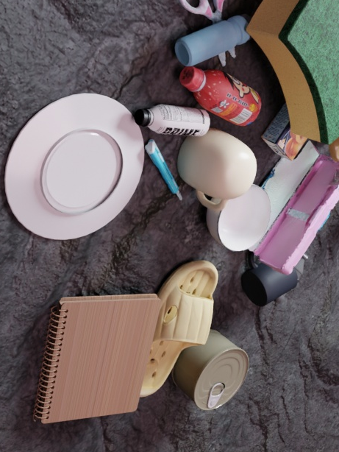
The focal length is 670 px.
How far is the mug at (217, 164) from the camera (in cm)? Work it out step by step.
Edges: (187, 137), (237, 197)
Real size parallel to the image plane ~ 11.9 cm
Size in the image = sqrt((237 - 187)**2 + (197 - 137)**2) = 78 px
Depth = focal length * real size / size in the image = 670 * 11.9 / 78 = 102.2 cm
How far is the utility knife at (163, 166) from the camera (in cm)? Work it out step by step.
Edges: (149, 139), (180, 200)
Real size parallel to the image plane ~ 10.2 cm
Size in the image = sqrt((180 - 149)**2 + (200 - 139)**2) = 68 px
Depth = focal length * real size / size in the image = 670 * 10.2 / 68 = 100.5 cm
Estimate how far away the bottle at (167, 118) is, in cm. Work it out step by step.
Edges: (133, 116), (210, 124)
Real size parallel to the image plane ~ 11.0 cm
Size in the image = sqrt((210 - 133)**2 + (124 - 116)**2) = 77 px
Depth = focal length * real size / size in the image = 670 * 11.0 / 77 = 95.7 cm
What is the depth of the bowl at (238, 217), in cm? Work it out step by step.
Edges: (209, 232), (270, 200)
Real size parallel to the image plane ~ 11.2 cm
Size in the image = sqrt((270 - 209)**2 + (232 - 200)**2) = 69 px
Depth = focal length * real size / size in the image = 670 * 11.2 / 69 = 108.8 cm
